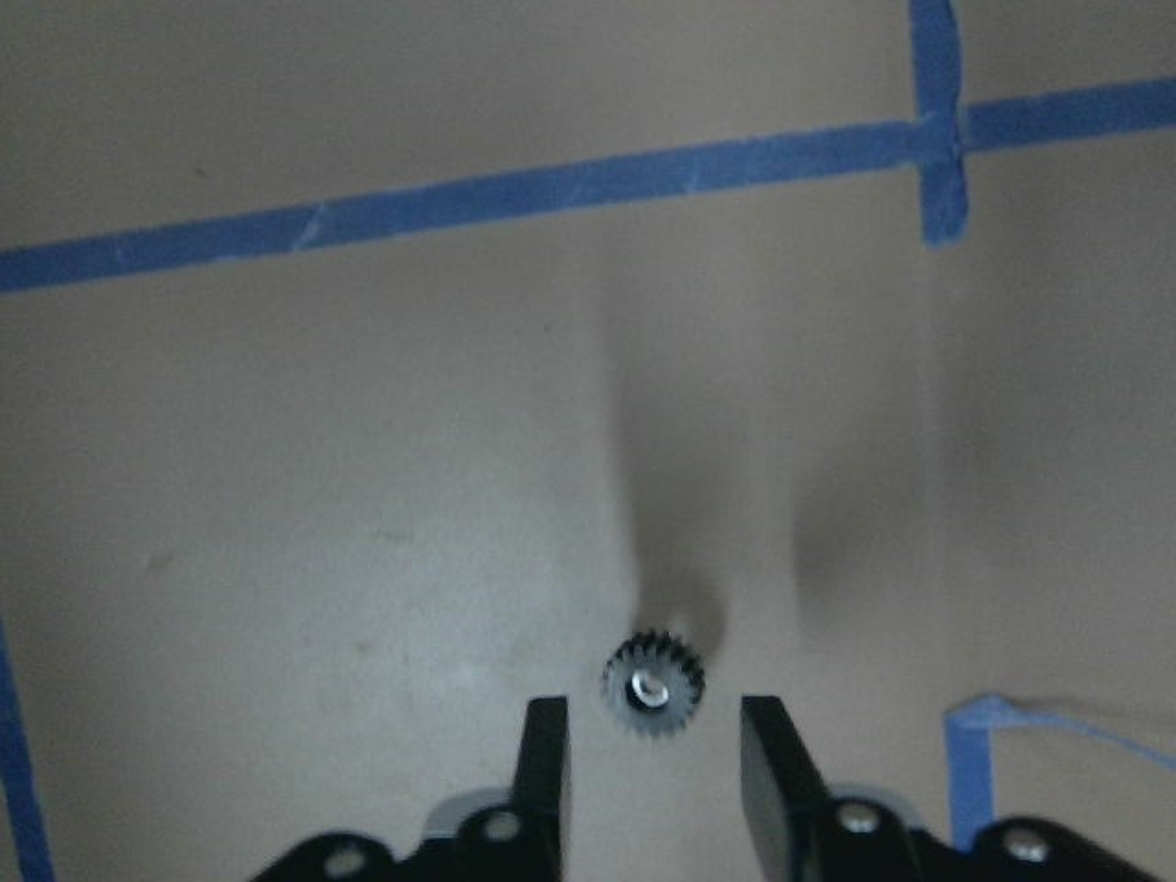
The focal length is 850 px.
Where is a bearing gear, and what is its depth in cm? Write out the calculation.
Position in the image: (655, 684)
Endpoints: (624, 723), (683, 644)
Apparent size = sqrt((683 - 624)**2 + (723 - 644)**2) = 99 px
True size ~ 2.2 cm
Depth = focal length * true size / apparent size = 850 * 2.2 / 99 = 18.9 cm
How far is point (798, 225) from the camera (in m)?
0.184
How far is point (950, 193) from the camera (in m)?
0.180
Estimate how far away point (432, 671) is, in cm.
20.7
